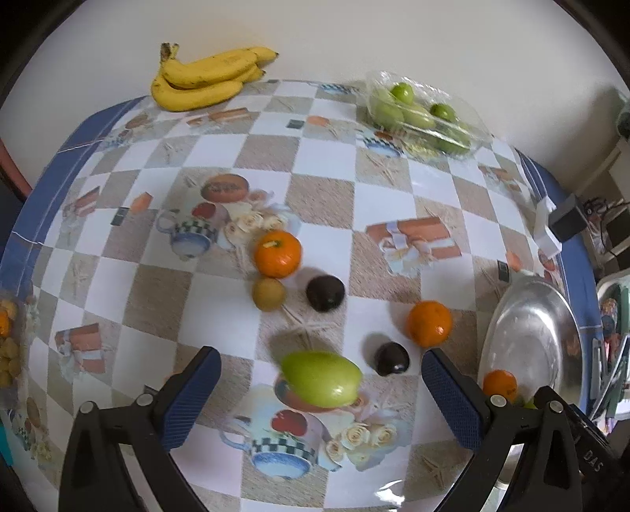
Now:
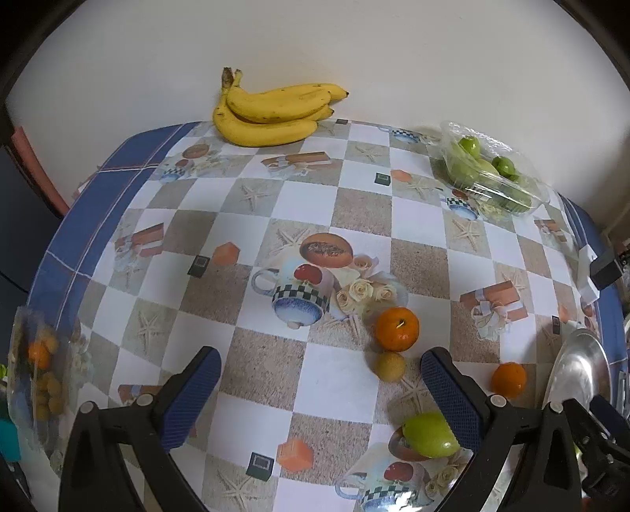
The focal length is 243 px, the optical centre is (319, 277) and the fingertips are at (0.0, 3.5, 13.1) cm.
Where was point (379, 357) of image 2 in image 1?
[258, 283]
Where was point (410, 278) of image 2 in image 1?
[306, 209]
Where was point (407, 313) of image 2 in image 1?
[285, 235]
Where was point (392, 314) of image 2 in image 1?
[268, 236]
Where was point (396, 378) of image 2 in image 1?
[274, 305]
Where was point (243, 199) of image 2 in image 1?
[164, 155]
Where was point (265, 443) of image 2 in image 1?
[153, 375]
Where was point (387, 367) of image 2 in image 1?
[263, 292]
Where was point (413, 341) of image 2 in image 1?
[294, 267]
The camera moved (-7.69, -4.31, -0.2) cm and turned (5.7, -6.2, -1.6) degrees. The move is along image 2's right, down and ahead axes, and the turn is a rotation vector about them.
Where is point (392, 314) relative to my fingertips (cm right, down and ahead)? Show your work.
Same point in image 1: (268, 236)
Lens distortion: small
Without the rotation = (268, 236) rotated by (-5.7, 6.2, 1.6) degrees = (296, 260)
Parallax in x = 296 − 392 = -96 px
Pixels from centre = 296 − 319 = -23 px
Depth = (focal length × move right − pixels from centre × move ahead) / parallax = (243 × (-7.69) − (-23) × (-0.2)) / (-96) = (-1868.67 − 4.6) / (-96) = -1873.27 / (-96) = 19.5 cm
Right of the camera ≈ 6.1 cm
Down from the camera ≈ 3.1 cm
Offset = (right, down, depth) − fingertips = (6.1, 3.1, 19.5) − (0.0, 3.5, 13.1) = (6.1, -0.4, 6.4) cm
Would the fingertips close on that exact spot? no
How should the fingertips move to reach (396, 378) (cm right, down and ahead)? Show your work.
Same point in image 1: (274, 305)
Lens distortion: too large to triangulate
Depth by eye ≈ 17.2 cm
Right of the camera ≈ 6.0 cm
Down from the camera ≈ 7.9 cm
Offset = (right, down, depth) − fingertips = (6.0, 7.9, 17.2) − (0.0, 3.5, 13.1) = (6.0, 4.4, 4.1) cm
Would the fingertips close on that exact spot? no
